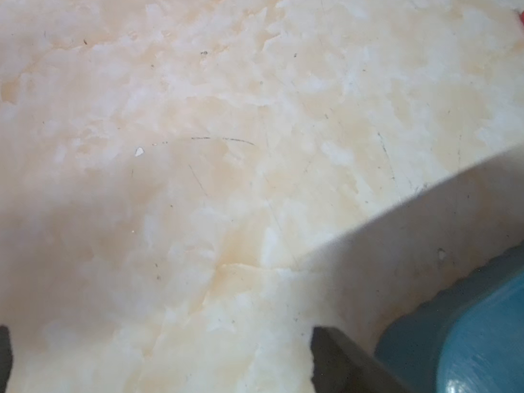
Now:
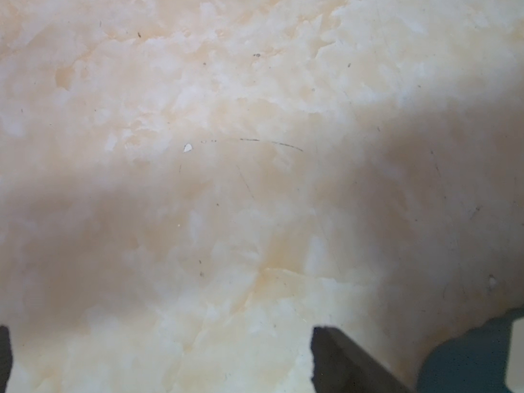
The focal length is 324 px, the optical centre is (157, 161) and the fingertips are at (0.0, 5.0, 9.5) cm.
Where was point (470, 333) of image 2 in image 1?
[422, 307]
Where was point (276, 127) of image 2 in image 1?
[227, 123]
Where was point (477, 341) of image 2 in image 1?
[428, 314]
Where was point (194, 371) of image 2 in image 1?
[155, 375]
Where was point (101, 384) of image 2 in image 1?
out of view
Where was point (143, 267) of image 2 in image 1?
[99, 277]
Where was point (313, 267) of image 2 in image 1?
[268, 258]
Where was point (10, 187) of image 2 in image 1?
out of view
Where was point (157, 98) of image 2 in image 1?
[106, 105]
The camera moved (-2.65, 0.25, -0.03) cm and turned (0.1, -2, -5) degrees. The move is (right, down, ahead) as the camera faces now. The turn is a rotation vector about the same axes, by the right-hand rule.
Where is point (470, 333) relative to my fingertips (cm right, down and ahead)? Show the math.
Match in image 1: (422, 307)
Lens distortion: small
With the camera's turn undone = (422, 307) rotated by (-0.1, 2, 5) degrees = (427, 336)
Disparity in x = 427 - 470 = -43 px
Pixels from centre = 427 - 157 = 270 px
Depth = (focal length * move right - pixels from centre * move ahead) / disparity = (324 * (-2.65) - 270 * (-0.03)) / (-43) = (-858.6 - (-8.1)) / (-43) = -850.5 / (-43) = 19.8 cm
Right of the camera: about 19.2 cm
Down from the camera: about 9.9 cm
Offset = (right, down, depth) - fingertips = (19.2, 9.9, 19.8) - (0.0, 5.0, 9.5) = (19.2, 4.9, 10.3) cm
Is that point where the fingertips would close? no
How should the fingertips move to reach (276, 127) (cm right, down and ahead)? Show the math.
Match in image 1: (227, 123)
Lens distortion: small
With the camera's turn undone = (227, 123) rotated by (-0.1, 2, 5) degrees = (242, 130)
Disparity in x = 242 - 276 = -34 px
Pixels from centre = 242 - 157 = 85 px
Depth = (focal length * move right - pixels from centre * move ahead) / disparity = (324 * (-2.65) - 85 * (-0.03)) / (-34) = (-858.6 - (-2.55)) / (-34) = -856.05 / (-34) = 25.2 cm
Right of the camera: about 9.3 cm
Down from the camera: about -2.5 cm
Offset = (right, down, depth) - fingertips = (9.3, -2.5, 25.2) - (0.0, 5.0, 9.5) = (9.3, -7.5, 15.7) cm
Is that point where the fingertips would close? no
